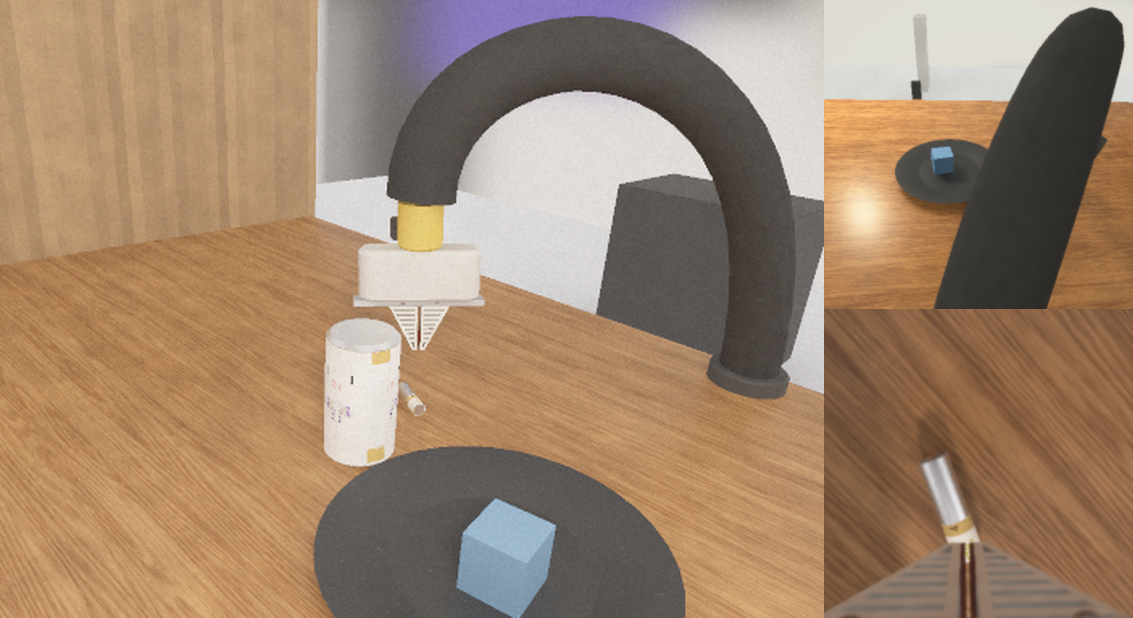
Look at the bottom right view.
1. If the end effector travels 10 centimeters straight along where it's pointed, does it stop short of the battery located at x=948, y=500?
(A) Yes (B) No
B
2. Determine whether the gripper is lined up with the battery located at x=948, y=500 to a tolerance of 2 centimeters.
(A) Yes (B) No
A
